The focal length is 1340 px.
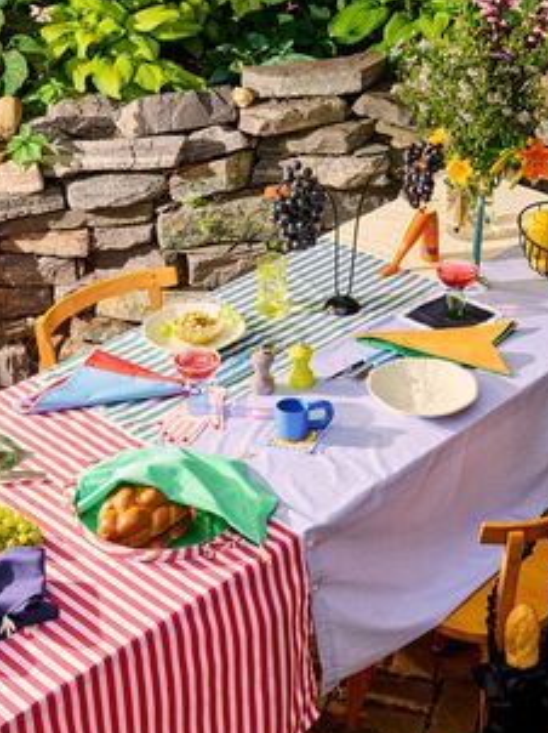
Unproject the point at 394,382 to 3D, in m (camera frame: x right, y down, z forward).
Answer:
(0.32, 0.04, 3.54)

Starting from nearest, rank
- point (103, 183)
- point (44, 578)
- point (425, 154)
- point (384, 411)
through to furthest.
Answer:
1. point (44, 578)
2. point (384, 411)
3. point (425, 154)
4. point (103, 183)

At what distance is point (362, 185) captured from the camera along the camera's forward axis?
5302mm

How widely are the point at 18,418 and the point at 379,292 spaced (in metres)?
1.18

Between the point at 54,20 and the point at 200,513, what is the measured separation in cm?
306

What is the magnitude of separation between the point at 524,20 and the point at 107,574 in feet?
6.67

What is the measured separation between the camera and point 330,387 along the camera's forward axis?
3.55m

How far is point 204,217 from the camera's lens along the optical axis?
17.0 ft

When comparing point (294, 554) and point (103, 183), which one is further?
point (103, 183)

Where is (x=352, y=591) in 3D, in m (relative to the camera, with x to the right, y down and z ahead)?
(0.19, 0.53, 3.20)

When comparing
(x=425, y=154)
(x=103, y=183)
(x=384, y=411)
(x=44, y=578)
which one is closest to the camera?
(x=44, y=578)

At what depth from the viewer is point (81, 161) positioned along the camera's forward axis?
5.04 meters

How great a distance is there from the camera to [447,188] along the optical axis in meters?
4.45

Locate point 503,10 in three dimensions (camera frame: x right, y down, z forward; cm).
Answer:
(63, -98, 367)

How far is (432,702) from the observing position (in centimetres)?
387

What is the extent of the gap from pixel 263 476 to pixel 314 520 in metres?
0.20

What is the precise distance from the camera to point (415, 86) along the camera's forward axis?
13.8 feet

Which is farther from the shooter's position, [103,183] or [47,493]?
[103,183]

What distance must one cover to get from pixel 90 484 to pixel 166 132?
2344mm

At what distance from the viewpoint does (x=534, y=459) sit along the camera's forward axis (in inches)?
144

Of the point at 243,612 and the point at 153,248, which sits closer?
the point at 243,612

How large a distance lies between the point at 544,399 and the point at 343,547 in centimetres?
81

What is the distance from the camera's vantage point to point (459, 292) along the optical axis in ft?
12.8
